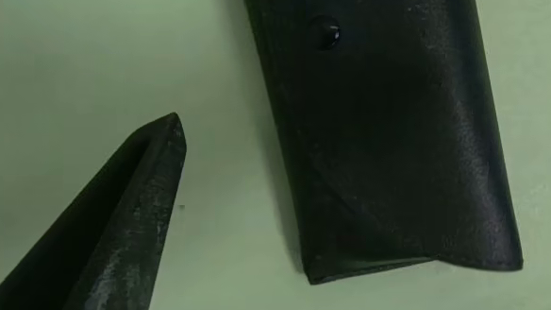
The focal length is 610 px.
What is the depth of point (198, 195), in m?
0.206
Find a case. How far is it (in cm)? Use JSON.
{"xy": [375, 49], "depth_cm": 18.1}
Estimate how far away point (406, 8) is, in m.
0.179
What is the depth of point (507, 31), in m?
0.224
